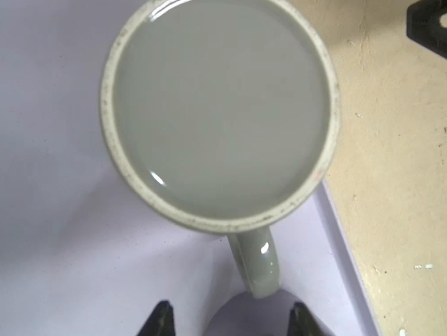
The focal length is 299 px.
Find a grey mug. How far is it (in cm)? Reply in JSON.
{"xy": [219, 104], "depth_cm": 9.5}
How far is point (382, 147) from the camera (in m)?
0.228
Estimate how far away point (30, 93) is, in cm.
18.9
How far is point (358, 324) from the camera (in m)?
0.208
